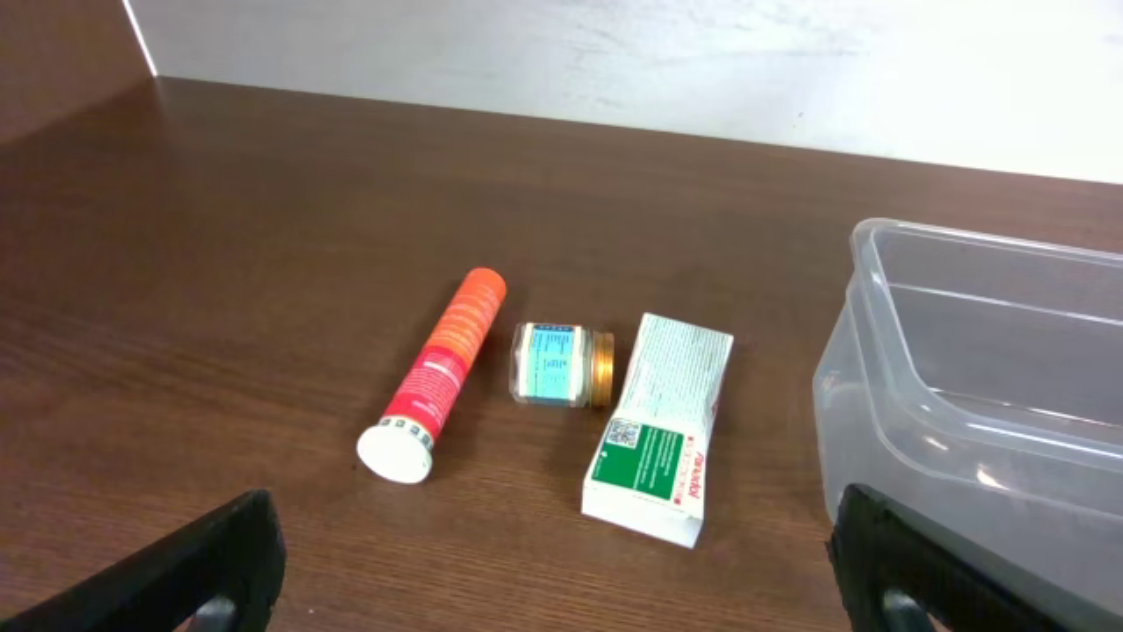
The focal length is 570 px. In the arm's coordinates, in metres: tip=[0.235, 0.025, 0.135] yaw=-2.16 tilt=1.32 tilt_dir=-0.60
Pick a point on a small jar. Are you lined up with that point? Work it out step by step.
Small jar: pixel (558, 351)
Going straight down, the gripper lands: below the image
Offset right in the image ≈ 0.005 m
Offset up in the image ≈ 0.153 m
Image right, in the arm's axes = (cos(yaw), sin(yaw)) = (cos(-2.16), sin(-2.16)) = (-0.556, -0.831)
Image up, in the arm's axes = (-sin(yaw), cos(yaw)) = (0.831, -0.556)
Move = offset right × image right + offset up × image up = 0.005 × (-0.556, -0.831) + 0.153 × (0.831, -0.556) = (0.124, -0.089) m
Goal = tip + move = (0.235, 0.025) + (0.124, -0.089) = (0.359, -0.064) m
Distance to move = √(0.124² + (-0.089)²) = 0.153 m
Lined up (within 0.02 m)? 0.153 ≥ 0.02, so no
